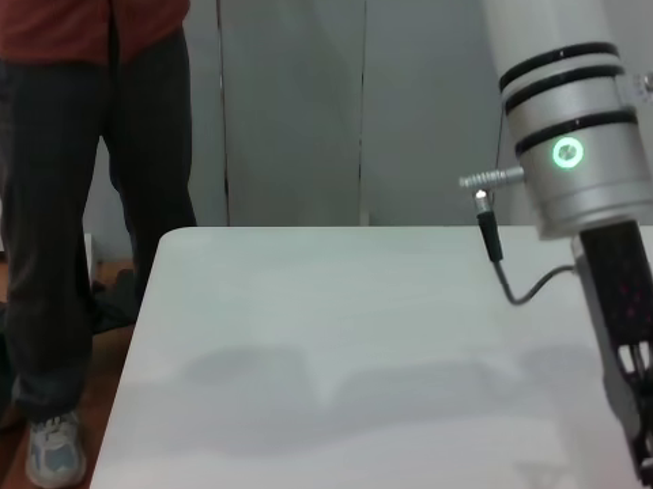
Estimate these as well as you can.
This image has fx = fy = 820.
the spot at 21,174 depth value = 121 cm
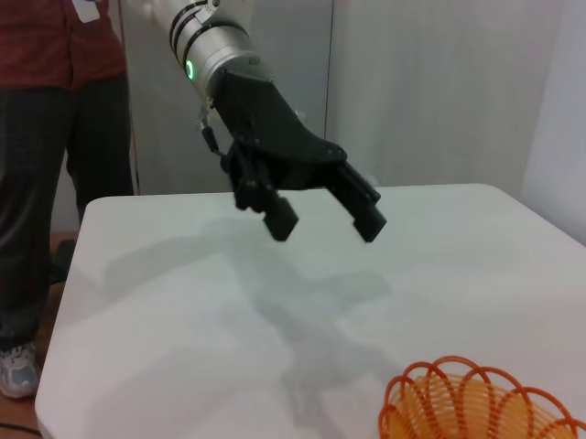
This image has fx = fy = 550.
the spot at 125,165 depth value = 135 cm
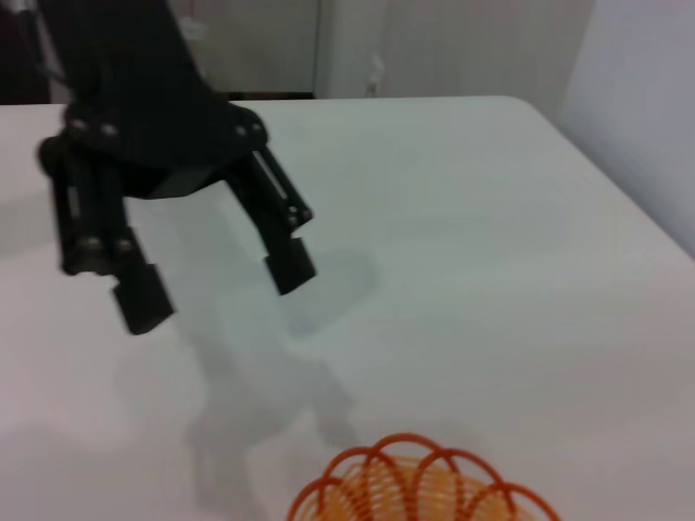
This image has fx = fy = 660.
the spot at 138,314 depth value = 22 cm
